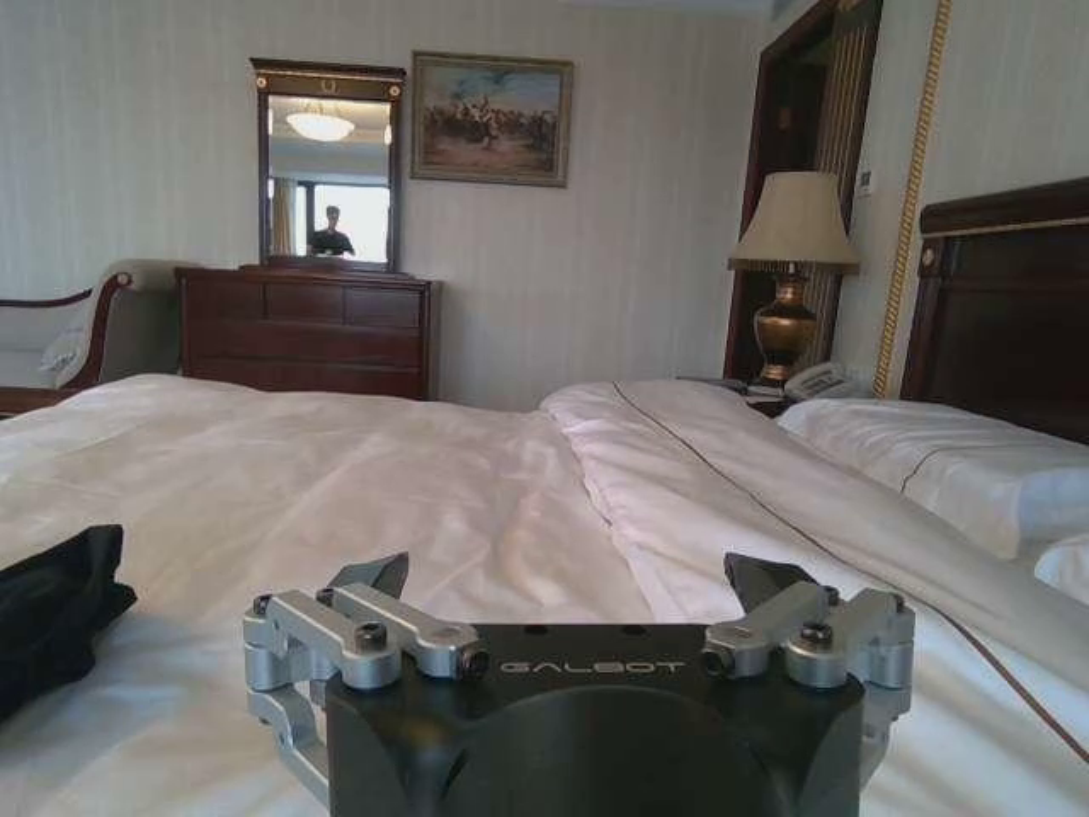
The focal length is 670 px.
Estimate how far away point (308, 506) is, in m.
0.86
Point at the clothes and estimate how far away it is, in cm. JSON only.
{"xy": [51, 615], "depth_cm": 46.9}
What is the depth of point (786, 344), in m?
2.29
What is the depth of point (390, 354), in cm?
311.6
